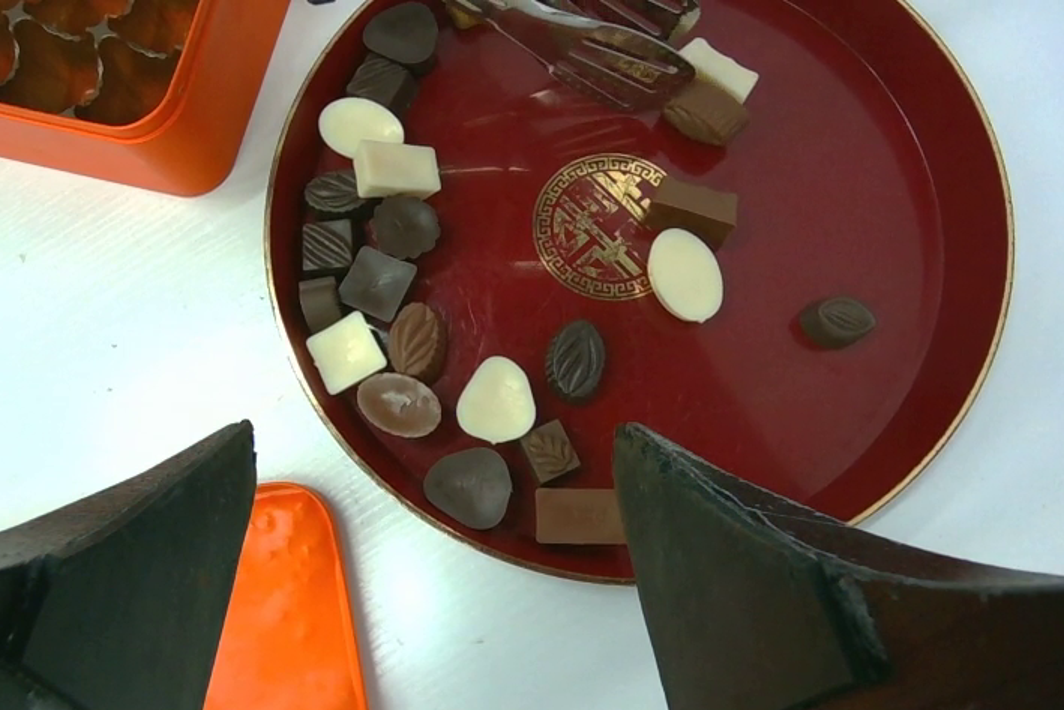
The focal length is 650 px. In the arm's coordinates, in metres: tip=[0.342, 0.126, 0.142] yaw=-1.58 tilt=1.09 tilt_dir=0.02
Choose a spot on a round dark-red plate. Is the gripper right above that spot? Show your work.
Round dark-red plate: pixel (859, 168)
Spot straight below the gripper: (453, 461)
Error right in the picture ≈ 0.180 m
Error up in the picture ≈ 0.127 m
Picture right, in the arm's axes = (cos(yaw), sin(yaw)) = (cos(-1.58), sin(-1.58)) = (-0.009, -1.000)
Picture up, in the arm's axes = (-sin(yaw), cos(yaw)) = (1.000, -0.009)
Move = error right · picture right + error up · picture up = 0.180 · (-0.009, -1.000) + 0.127 · (1.000, -0.009) = (0.125, -0.181) m
Target = tip + move = (0.342, 0.126) + (0.125, -0.181) = (0.467, -0.055) m
Distance to move = √(0.125² + (-0.181)²) = 0.220 m
Lined up (within 0.02 m)? 0.220 ≥ 0.02, so no
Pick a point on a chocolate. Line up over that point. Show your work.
Chocolate: pixel (470, 479)
Spot straight below the gripper: (453, 461)
Error right in the picture ≈ 0.007 m
Error up in the picture ≈ -0.007 m
Picture right, in the arm's axes = (cos(yaw), sin(yaw)) = (cos(-1.58), sin(-1.58)) = (-0.009, -1.000)
Picture up, in the arm's axes = (-sin(yaw), cos(yaw)) = (1.000, -0.009)
Move = error right · picture right + error up · picture up = 0.007 · (-0.009, -1.000) + (-0.007) · (1.000, -0.009) = (-0.007, -0.007) m
Target = tip + move = (0.342, 0.126) + (-0.007, -0.007) = (0.335, 0.119) m
Distance to move = √((-0.007)² + (-0.007)²) = 0.010 m
Lined up before the move (within 0.02 m)? 0.010 < 0.02, so yes
